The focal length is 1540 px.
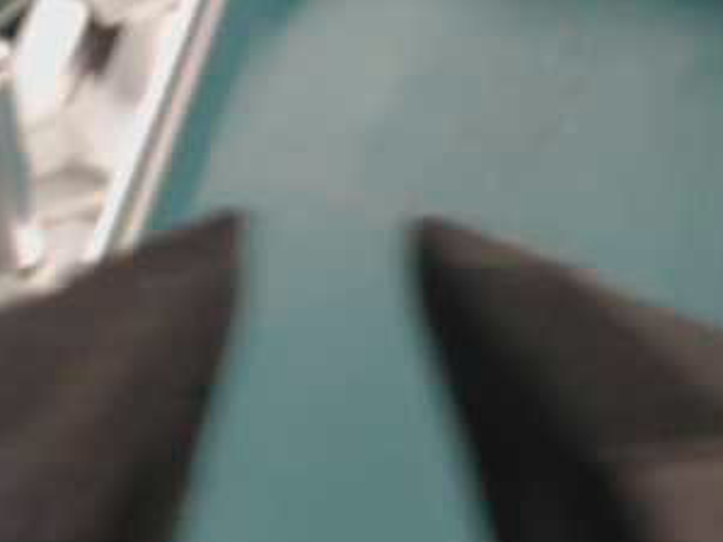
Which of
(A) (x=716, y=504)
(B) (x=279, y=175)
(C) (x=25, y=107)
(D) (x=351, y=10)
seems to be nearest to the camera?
(A) (x=716, y=504)

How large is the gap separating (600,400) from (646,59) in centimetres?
24.1

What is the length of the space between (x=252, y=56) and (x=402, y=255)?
58 mm

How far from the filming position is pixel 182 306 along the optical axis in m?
0.13

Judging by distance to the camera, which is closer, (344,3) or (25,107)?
(25,107)

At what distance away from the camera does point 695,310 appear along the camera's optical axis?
11.99 inches

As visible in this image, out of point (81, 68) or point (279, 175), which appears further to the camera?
point (279, 175)

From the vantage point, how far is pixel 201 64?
12.63 inches

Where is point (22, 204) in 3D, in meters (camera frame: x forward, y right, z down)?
(0.247, -0.055, -0.011)

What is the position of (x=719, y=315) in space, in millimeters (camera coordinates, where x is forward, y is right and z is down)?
(305, 70, 9)

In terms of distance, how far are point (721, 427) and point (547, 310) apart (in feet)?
0.09

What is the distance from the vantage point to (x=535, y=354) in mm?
120

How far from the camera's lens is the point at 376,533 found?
0.906 feet

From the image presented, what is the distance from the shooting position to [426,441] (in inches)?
11.26

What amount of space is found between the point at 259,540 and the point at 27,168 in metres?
0.08

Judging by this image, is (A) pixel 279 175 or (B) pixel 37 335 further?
(A) pixel 279 175

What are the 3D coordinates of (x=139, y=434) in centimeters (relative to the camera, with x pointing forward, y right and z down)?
(11.8, -1.7, 1.2)

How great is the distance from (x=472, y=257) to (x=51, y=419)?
0.201ft

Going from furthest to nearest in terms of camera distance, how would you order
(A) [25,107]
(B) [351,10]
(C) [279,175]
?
(B) [351,10] → (C) [279,175] → (A) [25,107]

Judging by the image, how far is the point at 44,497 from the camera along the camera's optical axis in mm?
90

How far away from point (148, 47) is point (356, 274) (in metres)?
0.06

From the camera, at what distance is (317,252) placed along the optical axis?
0.30 m

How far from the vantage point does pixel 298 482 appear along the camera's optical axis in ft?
0.92
